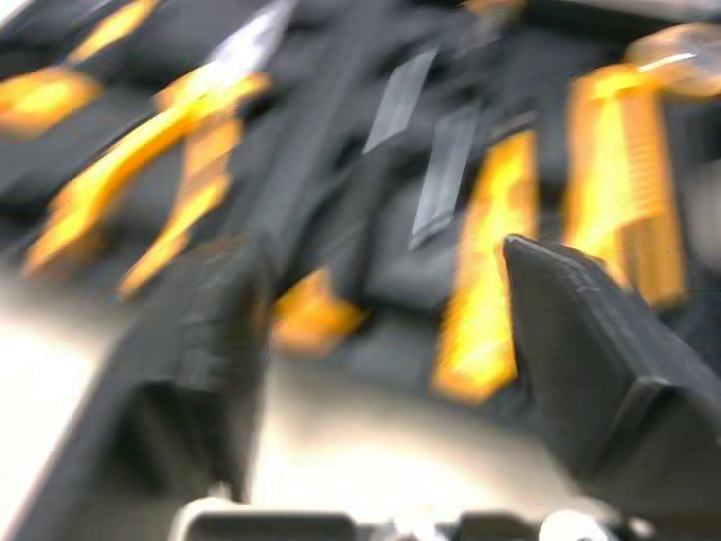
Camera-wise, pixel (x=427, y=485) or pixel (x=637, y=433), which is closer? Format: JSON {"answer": "pixel (x=637, y=433)"}
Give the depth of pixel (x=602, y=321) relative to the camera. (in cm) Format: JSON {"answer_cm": 6.3}
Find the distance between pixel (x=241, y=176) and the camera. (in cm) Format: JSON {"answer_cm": 17.4}
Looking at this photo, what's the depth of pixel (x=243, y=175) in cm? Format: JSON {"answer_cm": 17.5}
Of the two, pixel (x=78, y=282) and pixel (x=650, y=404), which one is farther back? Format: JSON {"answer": "pixel (x=78, y=282)"}
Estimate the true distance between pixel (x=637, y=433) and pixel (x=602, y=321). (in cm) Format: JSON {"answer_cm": 1.6}
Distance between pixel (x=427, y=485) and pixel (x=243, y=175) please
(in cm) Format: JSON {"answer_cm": 12.9}
